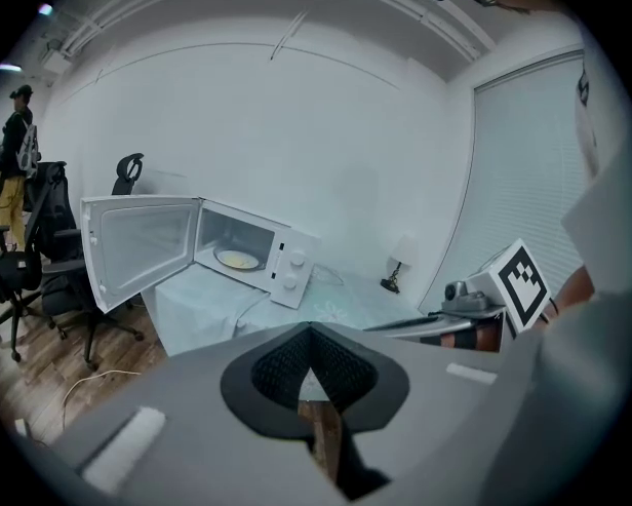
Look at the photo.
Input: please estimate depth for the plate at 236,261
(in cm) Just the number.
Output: 52.2
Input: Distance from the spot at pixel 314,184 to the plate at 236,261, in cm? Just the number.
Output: 60.3
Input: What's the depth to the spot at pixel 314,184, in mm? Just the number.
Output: 844
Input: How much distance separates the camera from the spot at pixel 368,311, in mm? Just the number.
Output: 649
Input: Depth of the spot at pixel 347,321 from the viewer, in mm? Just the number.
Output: 530
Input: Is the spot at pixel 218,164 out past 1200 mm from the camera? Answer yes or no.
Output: no
